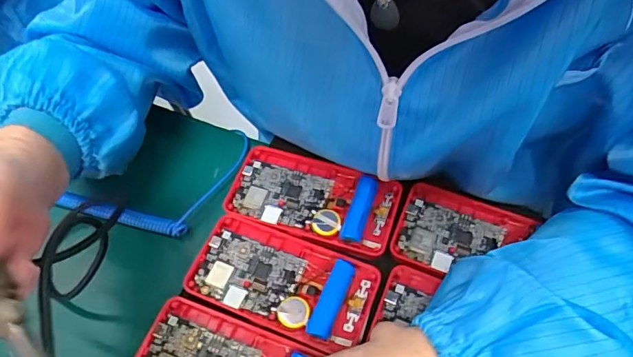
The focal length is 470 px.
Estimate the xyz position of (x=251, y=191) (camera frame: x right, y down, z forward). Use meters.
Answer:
(-0.048, 0.010, 0.354)

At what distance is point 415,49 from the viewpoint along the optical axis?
0.820 ft

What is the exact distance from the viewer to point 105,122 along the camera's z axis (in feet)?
1.065

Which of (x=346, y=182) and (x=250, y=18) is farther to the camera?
(x=346, y=182)

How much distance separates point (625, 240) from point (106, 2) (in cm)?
36.2

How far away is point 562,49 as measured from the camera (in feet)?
0.678

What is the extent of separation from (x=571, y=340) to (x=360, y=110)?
0.158 m

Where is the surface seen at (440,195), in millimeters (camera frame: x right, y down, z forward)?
(90, 12, 346)

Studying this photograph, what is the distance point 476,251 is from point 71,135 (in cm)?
27.9

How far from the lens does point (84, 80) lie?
12.45 inches

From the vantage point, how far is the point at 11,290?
175 mm

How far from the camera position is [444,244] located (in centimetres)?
32.7

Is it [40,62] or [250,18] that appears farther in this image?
[40,62]

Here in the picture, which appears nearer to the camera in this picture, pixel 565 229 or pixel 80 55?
pixel 565 229

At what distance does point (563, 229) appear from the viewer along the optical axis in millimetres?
261

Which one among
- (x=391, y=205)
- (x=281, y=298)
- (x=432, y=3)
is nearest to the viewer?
(x=432, y=3)

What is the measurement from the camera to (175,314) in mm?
308

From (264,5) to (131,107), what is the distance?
0.428 ft

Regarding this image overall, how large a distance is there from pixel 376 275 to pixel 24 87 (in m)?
0.258

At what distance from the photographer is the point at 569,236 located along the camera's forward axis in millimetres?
255

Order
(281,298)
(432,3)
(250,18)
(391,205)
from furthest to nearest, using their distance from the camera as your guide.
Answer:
(391,205) → (281,298) → (250,18) → (432,3)

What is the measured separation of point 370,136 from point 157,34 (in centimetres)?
19.5

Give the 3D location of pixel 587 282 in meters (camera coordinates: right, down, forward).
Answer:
(0.139, 0.053, 0.244)
